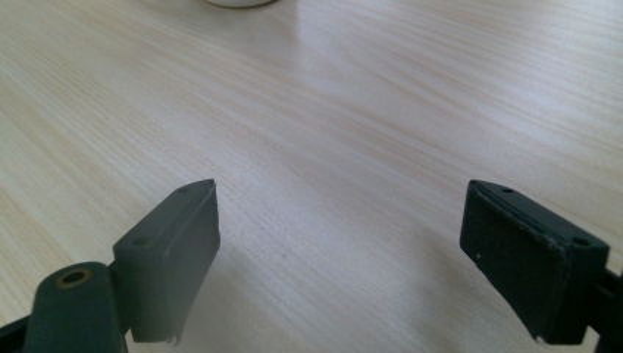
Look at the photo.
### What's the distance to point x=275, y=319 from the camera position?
10.2 centimeters

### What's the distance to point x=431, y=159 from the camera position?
13.5 centimeters

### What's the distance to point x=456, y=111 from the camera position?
14.9 centimeters

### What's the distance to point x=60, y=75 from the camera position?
16.1 centimeters

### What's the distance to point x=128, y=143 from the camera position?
13.8 centimeters

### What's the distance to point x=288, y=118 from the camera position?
14.6 centimeters

